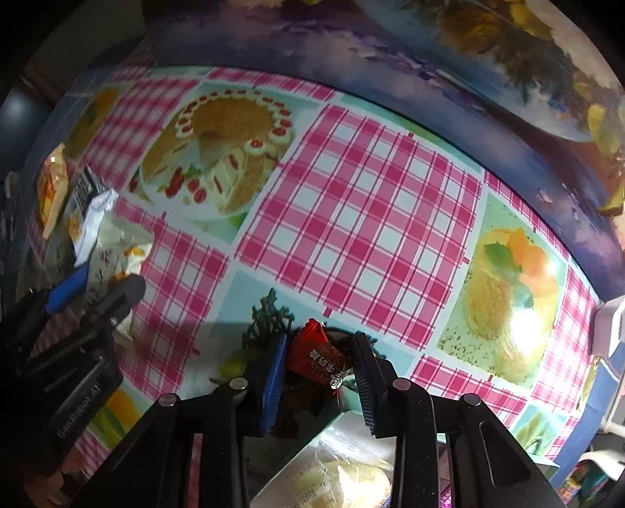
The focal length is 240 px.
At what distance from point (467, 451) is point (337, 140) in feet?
0.550

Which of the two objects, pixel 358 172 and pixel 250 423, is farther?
pixel 358 172

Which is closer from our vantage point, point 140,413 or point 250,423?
point 250,423

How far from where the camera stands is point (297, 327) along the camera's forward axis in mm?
129

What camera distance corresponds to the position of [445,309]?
12.7 cm

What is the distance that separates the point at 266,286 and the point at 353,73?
15.4cm

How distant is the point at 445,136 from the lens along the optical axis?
13.1 cm

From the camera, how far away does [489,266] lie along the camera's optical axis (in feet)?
0.419

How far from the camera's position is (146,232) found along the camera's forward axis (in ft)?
0.409

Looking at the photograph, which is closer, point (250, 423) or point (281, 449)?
point (250, 423)

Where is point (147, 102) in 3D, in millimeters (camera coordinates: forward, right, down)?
(144, -166, -170)

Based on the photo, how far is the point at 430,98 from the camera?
0.111 metres

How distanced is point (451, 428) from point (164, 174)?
8.48 inches

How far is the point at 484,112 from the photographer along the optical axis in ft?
0.316

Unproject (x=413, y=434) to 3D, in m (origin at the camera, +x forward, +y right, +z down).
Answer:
(0.053, 0.027, 0.045)

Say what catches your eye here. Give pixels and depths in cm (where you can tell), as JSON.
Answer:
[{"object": "box", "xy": [274, 481]}, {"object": "small red snack packet", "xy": [316, 356], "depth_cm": 11.7}]

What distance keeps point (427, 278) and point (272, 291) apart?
89 mm

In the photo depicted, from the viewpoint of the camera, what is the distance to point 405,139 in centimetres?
13.5
